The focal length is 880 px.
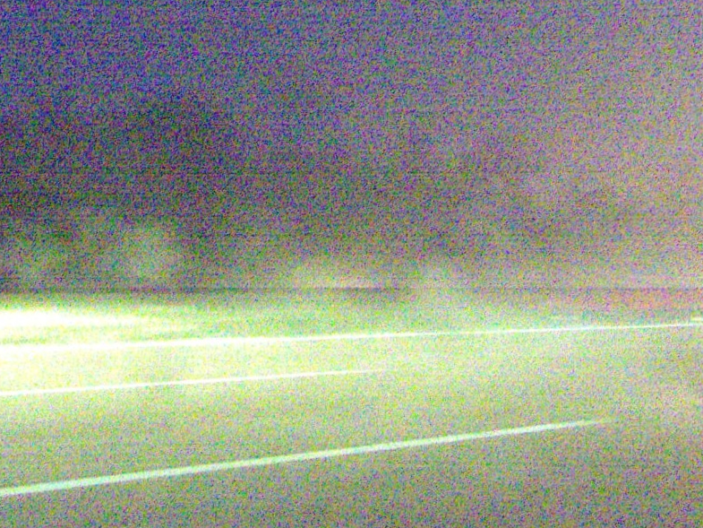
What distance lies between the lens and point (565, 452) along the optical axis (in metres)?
7.16

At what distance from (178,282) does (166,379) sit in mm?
8890

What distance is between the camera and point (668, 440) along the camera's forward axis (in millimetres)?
7772

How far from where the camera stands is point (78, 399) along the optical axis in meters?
8.39

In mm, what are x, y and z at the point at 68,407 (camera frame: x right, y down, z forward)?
(-2652, 1296, 7999)

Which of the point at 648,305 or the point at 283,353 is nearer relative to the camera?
the point at 283,353

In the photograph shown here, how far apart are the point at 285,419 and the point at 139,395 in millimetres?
1861

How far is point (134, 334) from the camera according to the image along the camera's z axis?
1443cm

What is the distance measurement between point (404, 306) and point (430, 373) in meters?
7.53

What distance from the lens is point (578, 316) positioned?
72.7 ft

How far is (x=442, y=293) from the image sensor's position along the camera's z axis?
19.8 m

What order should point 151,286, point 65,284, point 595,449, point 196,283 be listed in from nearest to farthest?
point 595,449, point 151,286, point 65,284, point 196,283

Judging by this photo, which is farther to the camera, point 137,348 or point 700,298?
point 700,298

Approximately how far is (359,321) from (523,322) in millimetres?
4186

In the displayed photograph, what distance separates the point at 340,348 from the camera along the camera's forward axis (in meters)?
13.3

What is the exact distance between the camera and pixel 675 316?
77.6 ft

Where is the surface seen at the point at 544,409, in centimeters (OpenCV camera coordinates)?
(183, 136, 898)

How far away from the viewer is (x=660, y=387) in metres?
10.7

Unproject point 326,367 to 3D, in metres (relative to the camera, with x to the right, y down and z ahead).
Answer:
(-0.36, 1.29, 11.57)

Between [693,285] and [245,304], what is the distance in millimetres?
14476

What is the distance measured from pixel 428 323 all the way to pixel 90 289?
7488mm

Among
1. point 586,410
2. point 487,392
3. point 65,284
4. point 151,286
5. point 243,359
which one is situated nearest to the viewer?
point 586,410

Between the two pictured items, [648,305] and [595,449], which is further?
[648,305]
